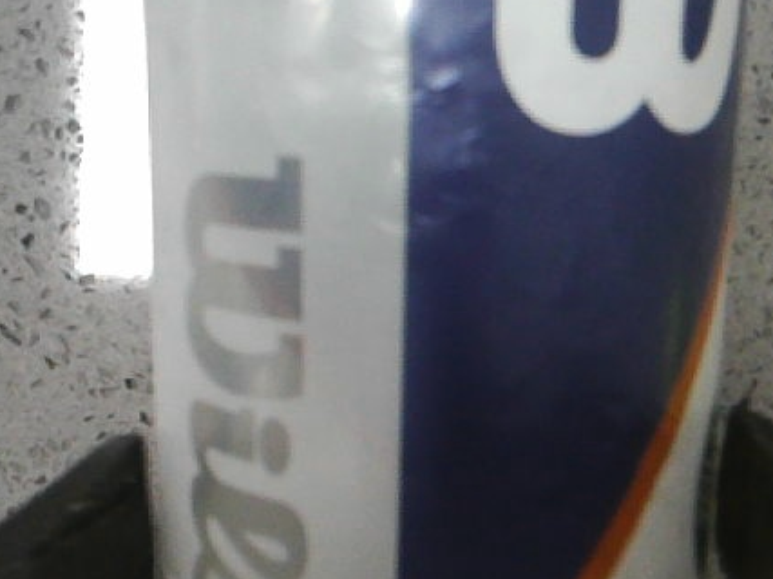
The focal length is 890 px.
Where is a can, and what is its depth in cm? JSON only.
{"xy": [446, 51], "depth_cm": 8.7}
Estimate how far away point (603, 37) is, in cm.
9.0
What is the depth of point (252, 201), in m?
0.092
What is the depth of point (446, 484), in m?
0.088
